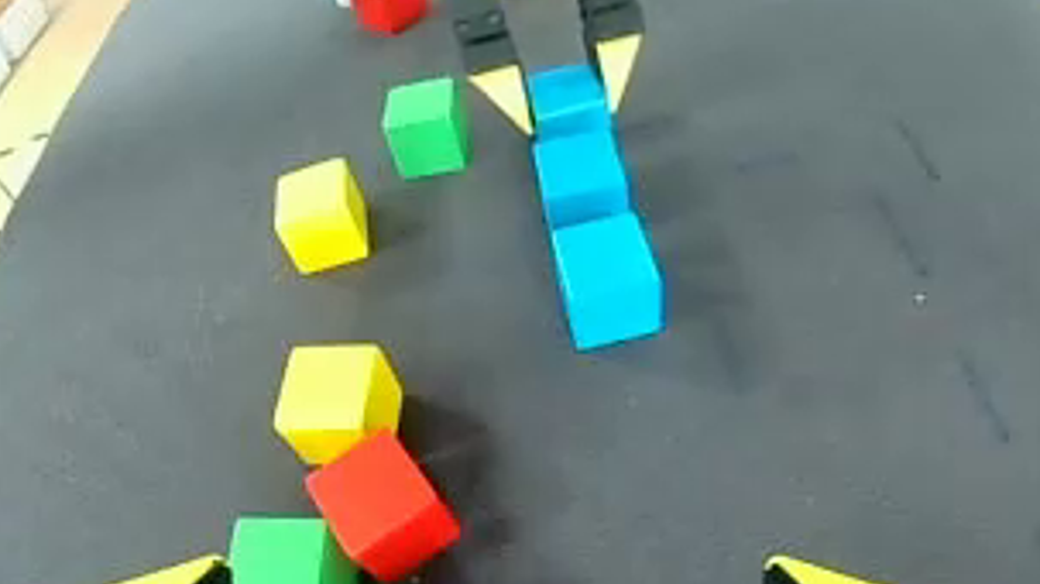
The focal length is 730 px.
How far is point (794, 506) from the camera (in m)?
0.20
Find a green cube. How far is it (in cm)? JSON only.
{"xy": [290, 571], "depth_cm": 18.4}
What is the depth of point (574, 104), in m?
0.28
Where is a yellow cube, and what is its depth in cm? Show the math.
Location: (320, 221)
Opposite edges: (308, 168), (332, 265)
Apparent span = sqrt((332 - 308)**2 + (265 - 168)**2) = 100 px
True span ~ 4.0 cm
Depth = focal length * true span / apparent span = 730 * 4.0 / 100 = 29.2 cm
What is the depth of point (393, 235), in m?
0.30
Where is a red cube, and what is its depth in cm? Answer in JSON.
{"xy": [382, 510], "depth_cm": 19.2}
